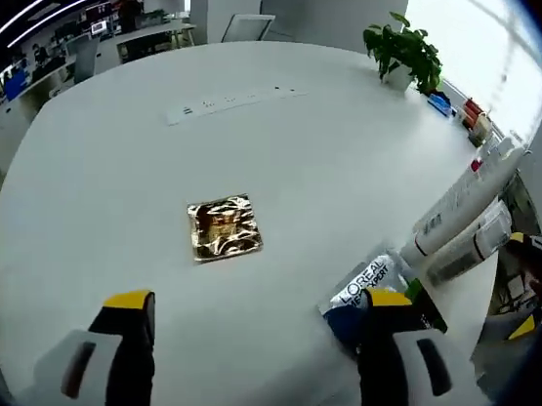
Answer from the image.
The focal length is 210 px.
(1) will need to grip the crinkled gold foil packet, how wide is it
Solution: 2.5 inches.
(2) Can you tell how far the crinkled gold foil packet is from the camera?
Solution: 7.7 inches.
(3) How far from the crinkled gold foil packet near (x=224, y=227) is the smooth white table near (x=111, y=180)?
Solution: 6.5 inches.
